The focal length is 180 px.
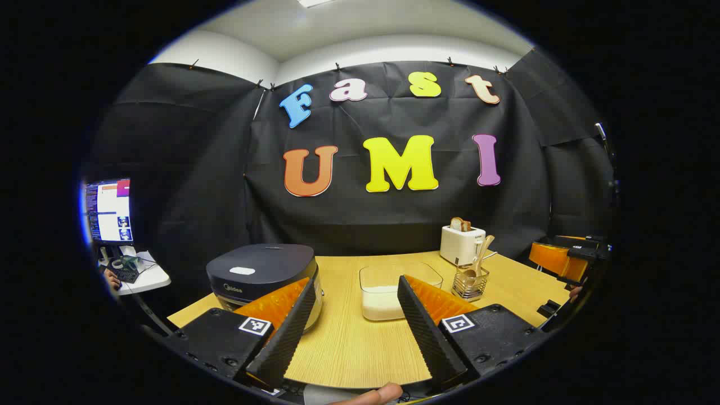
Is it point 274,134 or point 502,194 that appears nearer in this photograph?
point 502,194

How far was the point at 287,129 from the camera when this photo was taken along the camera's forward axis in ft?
3.039

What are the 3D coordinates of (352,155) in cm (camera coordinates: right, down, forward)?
(-2.9, -27.2, 84.7)

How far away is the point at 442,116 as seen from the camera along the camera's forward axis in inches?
28.63

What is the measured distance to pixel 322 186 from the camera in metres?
0.862

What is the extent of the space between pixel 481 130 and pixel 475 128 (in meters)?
0.038

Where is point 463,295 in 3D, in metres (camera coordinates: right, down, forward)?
(0.264, 0.260, 0.337)

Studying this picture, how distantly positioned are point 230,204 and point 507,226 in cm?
144.7

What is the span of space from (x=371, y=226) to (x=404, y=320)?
54.7 centimetres

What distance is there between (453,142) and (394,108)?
36.1 cm

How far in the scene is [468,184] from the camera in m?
0.709

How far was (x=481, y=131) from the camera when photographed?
663 millimetres

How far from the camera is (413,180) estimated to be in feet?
2.560

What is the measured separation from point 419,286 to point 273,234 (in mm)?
961

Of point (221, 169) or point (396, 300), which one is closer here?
point (396, 300)

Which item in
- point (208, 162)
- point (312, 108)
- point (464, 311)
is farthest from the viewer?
point (312, 108)

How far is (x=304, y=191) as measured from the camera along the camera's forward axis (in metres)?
0.871

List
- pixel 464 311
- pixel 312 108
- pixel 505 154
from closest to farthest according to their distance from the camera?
pixel 464 311
pixel 505 154
pixel 312 108

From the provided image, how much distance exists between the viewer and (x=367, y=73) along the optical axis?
818 millimetres

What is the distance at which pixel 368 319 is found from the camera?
326 mm

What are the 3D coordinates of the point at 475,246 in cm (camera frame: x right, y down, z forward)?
(42.0, 17.2, 53.0)

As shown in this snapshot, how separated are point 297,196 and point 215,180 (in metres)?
0.512

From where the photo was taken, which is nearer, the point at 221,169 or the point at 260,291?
the point at 260,291
